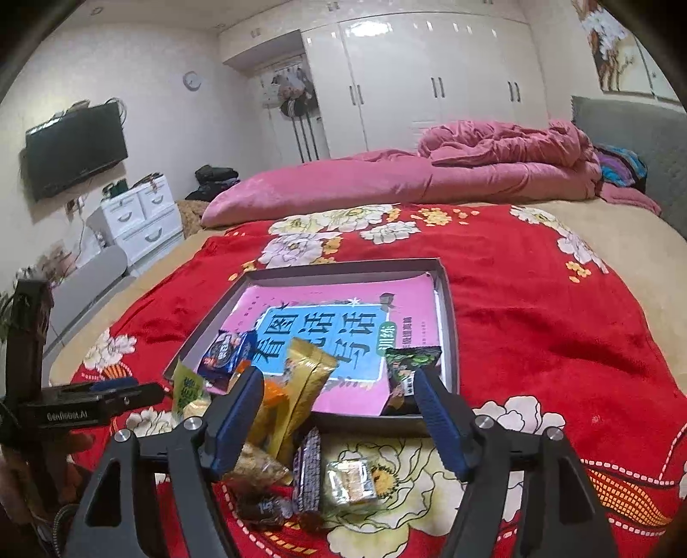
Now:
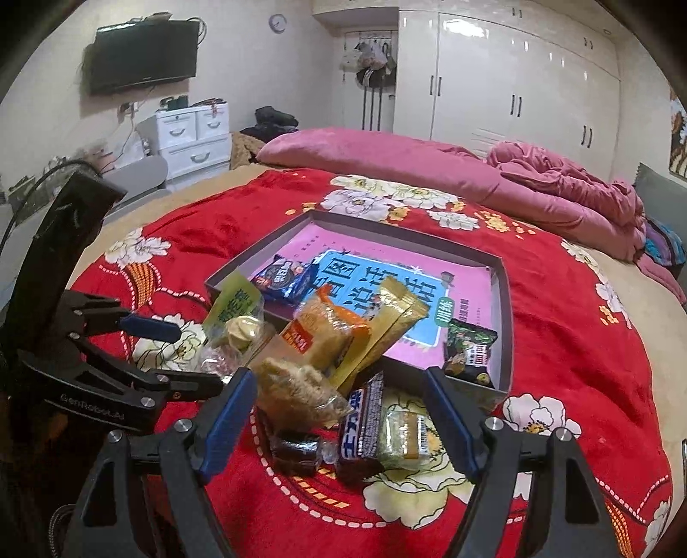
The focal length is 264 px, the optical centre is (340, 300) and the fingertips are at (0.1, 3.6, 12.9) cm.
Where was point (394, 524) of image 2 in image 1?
out of view
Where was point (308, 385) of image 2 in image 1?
[241, 458]
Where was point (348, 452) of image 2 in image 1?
[295, 507]
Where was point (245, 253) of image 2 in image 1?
[190, 338]
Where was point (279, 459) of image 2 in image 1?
[246, 520]
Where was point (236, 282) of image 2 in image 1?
[181, 372]
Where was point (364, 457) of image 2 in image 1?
[305, 512]
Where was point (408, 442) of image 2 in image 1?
[352, 489]
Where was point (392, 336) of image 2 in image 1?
[307, 396]
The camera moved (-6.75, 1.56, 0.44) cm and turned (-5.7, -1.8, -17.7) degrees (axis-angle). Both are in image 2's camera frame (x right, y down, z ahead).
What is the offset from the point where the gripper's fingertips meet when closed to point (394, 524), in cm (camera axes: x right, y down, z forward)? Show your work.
In image 1: out of view, so can't triangulate
Estimated depth: about 11.7 cm
Right of the camera: about 3.3 cm
Down from the camera: about 13.9 cm
From the fingertips = (right, down, depth) - fingertips = (3.3, 13.9, 11.7) - (0.1, 3.6, 12.9) = (3.2, 10.3, -1.2) cm
Is that point where the fingertips would close? no
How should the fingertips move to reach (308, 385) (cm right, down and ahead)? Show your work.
In image 1: (241, 458)
Lens distortion: too large to triangulate
Estimated depth: about 14.6 cm
Right of the camera: about -1.9 cm
Down from the camera: about 4.9 cm
From the fingertips = (right, down, depth) - fingertips = (-1.9, 4.9, 14.6) - (0.1, 3.6, 12.9) = (-2.0, 1.3, 1.7) cm
Is that point where the fingertips would close? maybe
